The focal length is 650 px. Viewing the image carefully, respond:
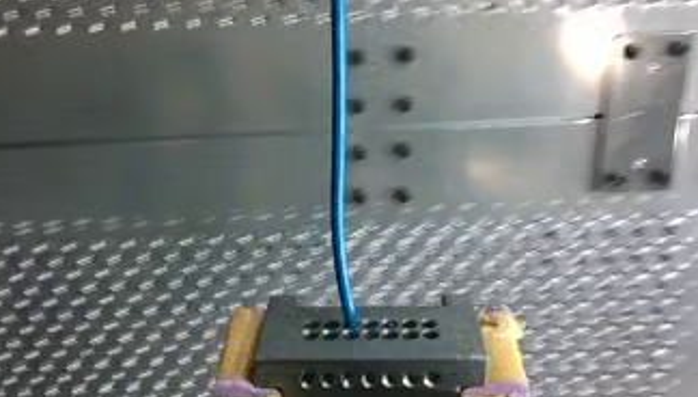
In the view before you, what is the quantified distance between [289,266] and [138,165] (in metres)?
0.120

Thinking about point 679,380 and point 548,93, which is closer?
point 548,93

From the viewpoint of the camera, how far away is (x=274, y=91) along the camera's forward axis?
0.420 m

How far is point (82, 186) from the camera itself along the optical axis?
1.438ft

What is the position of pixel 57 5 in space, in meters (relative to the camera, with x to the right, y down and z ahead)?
(-0.177, -0.117, 0.408)

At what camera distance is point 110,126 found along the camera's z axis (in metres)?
0.427

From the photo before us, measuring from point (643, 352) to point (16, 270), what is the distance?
1.480 ft

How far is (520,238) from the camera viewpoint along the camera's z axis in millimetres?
445

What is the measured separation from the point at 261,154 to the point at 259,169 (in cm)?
1.0

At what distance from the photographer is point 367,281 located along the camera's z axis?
0.455 metres

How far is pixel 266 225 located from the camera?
1.458 ft

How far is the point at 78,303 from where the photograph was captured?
0.461 m

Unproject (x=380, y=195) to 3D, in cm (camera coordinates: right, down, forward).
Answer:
(2.1, -0.2, 43.8)

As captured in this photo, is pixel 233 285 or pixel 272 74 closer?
pixel 272 74

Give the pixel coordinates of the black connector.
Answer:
(369, 374)

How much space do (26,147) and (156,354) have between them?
0.546ft

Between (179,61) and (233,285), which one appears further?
(233,285)

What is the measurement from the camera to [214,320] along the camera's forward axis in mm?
464

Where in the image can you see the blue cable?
(337, 156)
